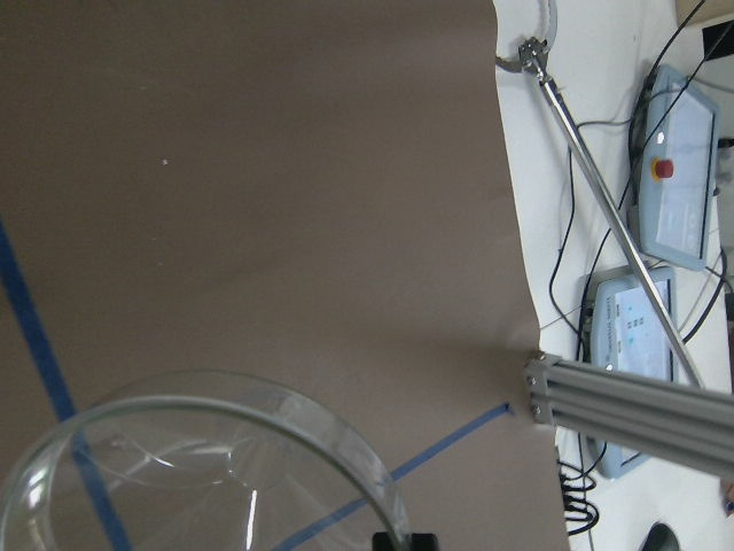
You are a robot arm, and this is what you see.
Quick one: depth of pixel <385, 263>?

40 centimeters.

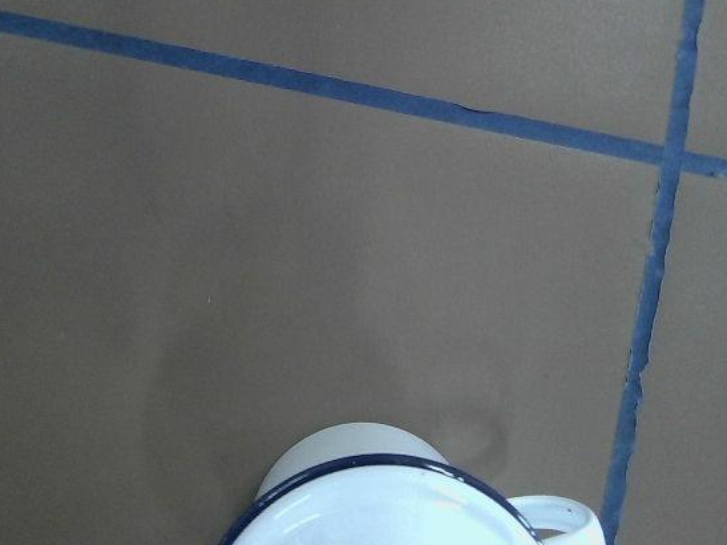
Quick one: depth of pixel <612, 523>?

28 centimeters.

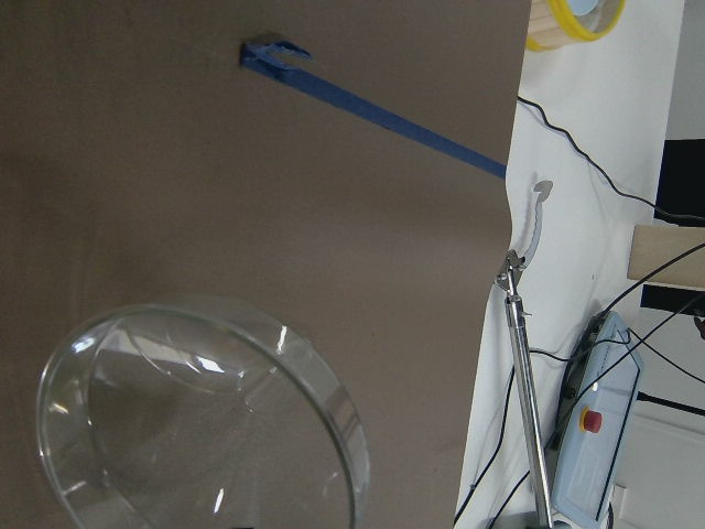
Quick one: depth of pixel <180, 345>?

21 centimeters.

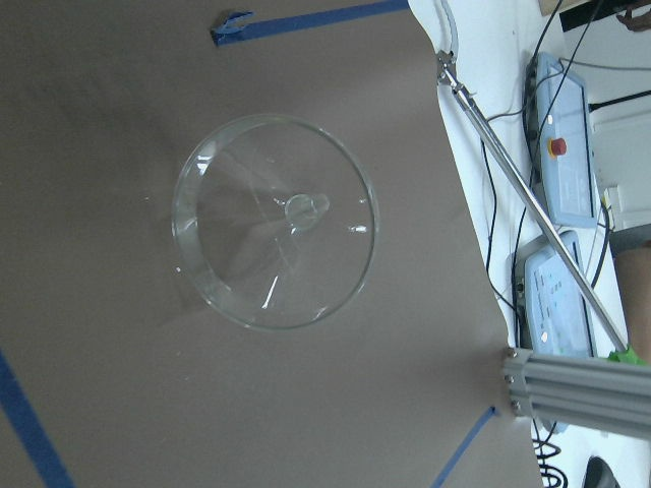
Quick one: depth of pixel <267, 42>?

32 centimeters.

